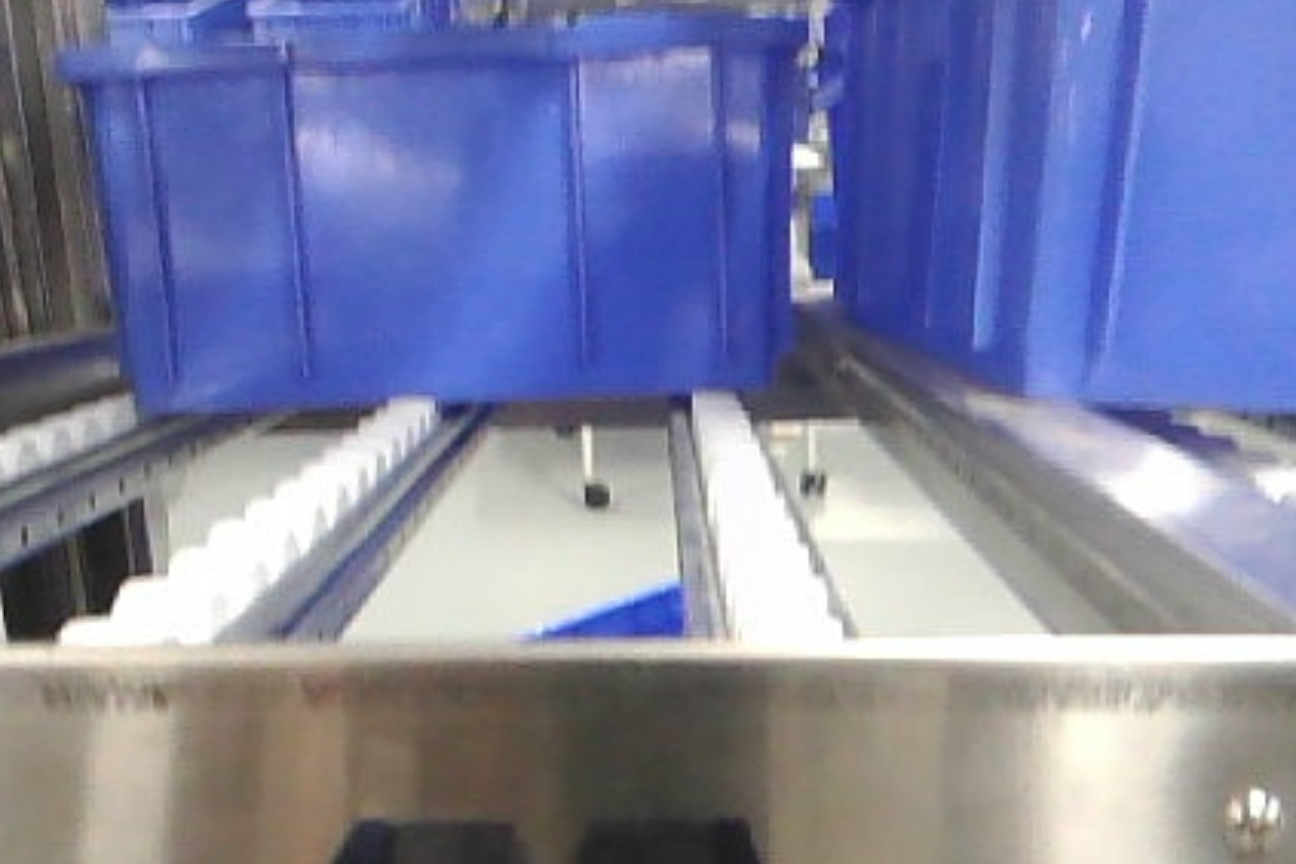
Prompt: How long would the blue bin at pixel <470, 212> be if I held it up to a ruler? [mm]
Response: Approx. 316 mm.

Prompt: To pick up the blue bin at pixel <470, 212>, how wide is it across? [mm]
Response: Approx. 166 mm.

